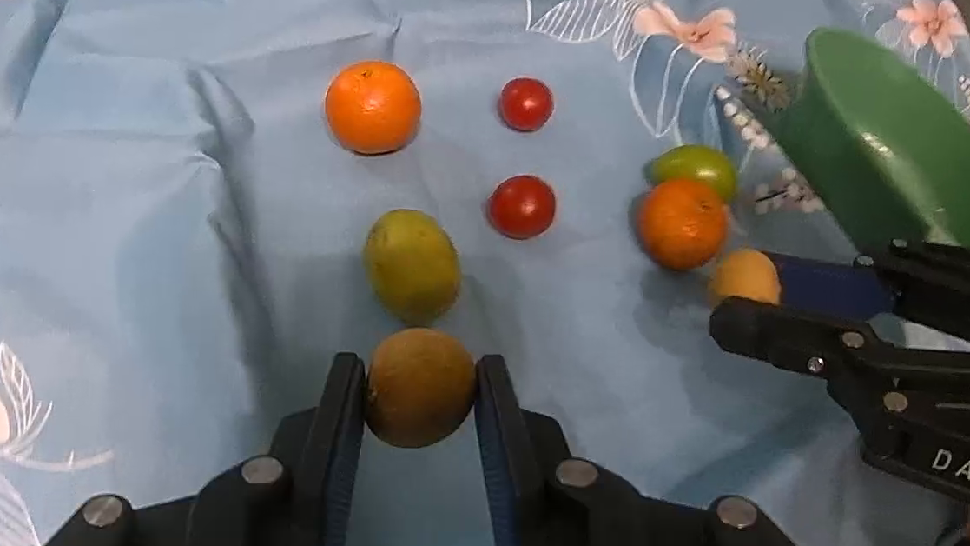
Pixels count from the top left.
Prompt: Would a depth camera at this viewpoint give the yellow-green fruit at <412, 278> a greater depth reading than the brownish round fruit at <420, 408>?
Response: Yes.

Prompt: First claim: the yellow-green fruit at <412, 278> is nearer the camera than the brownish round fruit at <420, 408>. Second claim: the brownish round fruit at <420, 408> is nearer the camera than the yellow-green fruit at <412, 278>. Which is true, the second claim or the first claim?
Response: The second claim.

